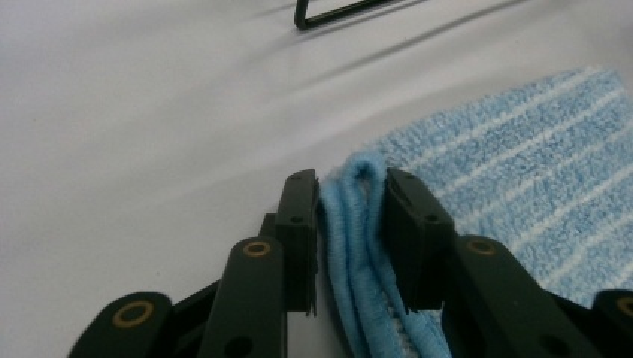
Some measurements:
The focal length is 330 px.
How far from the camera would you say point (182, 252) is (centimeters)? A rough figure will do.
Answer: 10 centimetres.
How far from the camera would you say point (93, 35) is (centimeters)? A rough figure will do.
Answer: 12 centimetres.
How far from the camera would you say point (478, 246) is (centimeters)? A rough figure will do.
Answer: 7 centimetres.
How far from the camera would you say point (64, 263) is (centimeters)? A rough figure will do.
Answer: 9 centimetres.
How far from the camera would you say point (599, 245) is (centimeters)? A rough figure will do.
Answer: 10 centimetres.
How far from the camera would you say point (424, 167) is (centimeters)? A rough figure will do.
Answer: 10 centimetres.
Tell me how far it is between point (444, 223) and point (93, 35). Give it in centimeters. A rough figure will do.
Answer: 14 centimetres.
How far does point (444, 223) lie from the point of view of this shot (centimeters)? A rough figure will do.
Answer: 7 centimetres.
